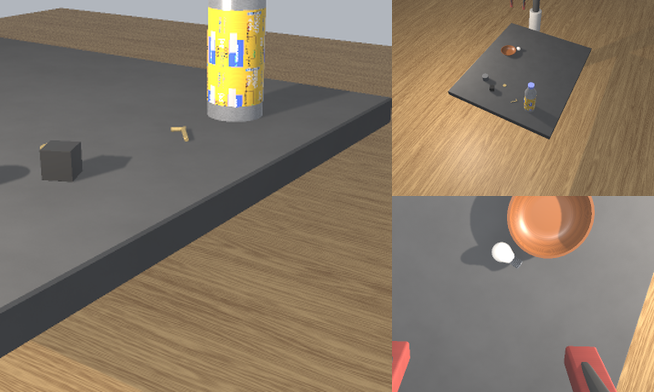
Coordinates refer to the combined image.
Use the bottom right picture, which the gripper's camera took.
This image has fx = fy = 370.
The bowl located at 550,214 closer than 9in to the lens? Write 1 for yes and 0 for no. 0
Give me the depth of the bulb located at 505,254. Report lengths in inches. ~16.3in.
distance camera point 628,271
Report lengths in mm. ~454mm.
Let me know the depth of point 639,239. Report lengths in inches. ~17.3in.
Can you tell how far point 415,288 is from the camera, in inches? ~17.5in.
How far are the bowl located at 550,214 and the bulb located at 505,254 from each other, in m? ~0.068m.
